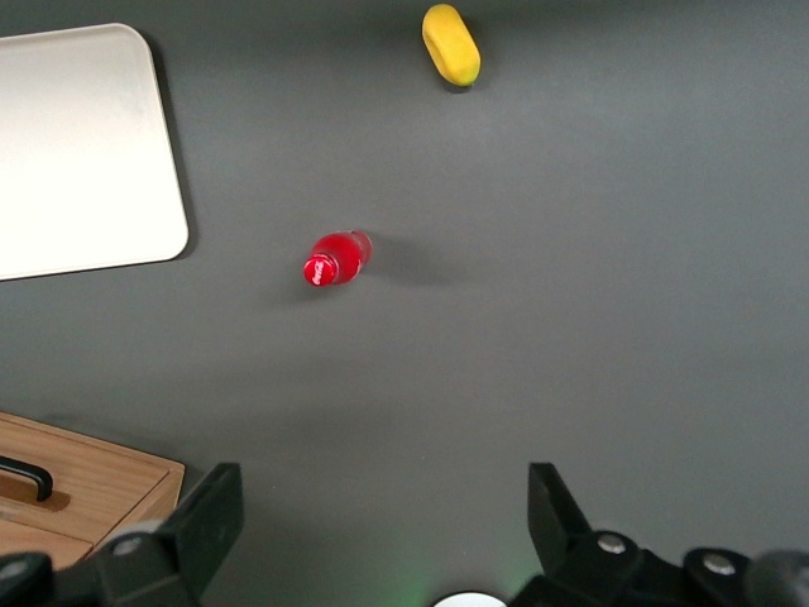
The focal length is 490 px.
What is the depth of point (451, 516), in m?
0.685
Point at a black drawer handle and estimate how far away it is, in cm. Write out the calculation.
Position in the image: (29, 471)
Endpoints: (8, 458), (51, 493)
Span in the image = √((51 - 8)² + (493 - 458)²) = 55 px
Actual span ≈ 6.4 cm
Distance = focal length · actual span / span in the image = 490 · 6.4 / 55 = 57.0 cm
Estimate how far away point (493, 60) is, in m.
0.554
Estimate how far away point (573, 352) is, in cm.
63.2
